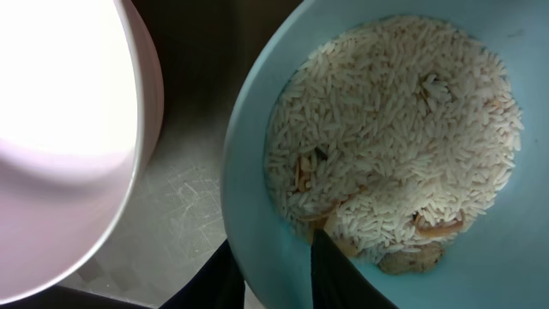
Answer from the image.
distance camera the spot at pixel [237, 267]
Use cm.
Somewhere near 7.8 cm.
Quick one: depth of the spot at pixel [444, 292]? Use cm.
Somewhere near 11.5 cm.
So is the spot at pixel [393, 145] further from the camera than 19 cm, would you say? (Y/N)
N.
